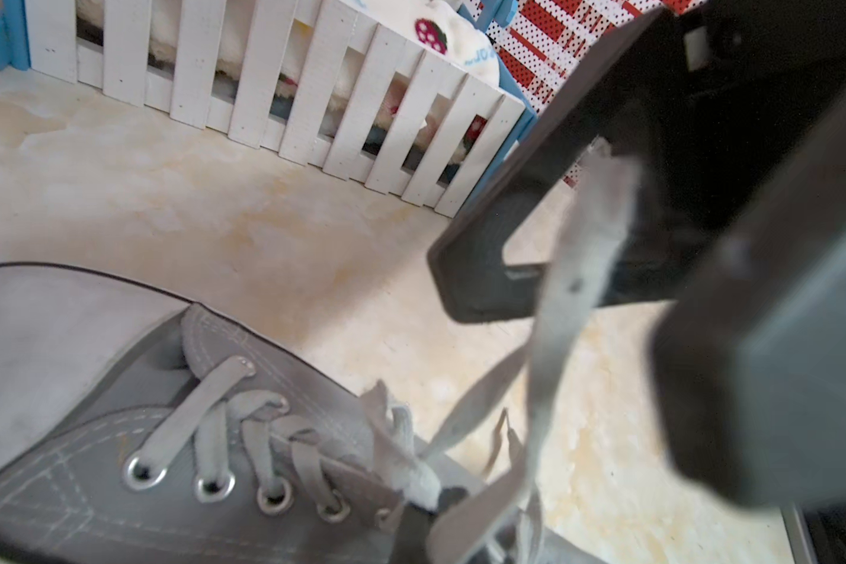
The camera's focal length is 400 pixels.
The TCP must translate sideways to align with the grey sneaker seen at [181, 490], by 6.4 cm to the left.
Along the gripper's pointing direction, the grey sneaker seen at [181, 490] lies ahead of the fingertips by 0.6 cm.
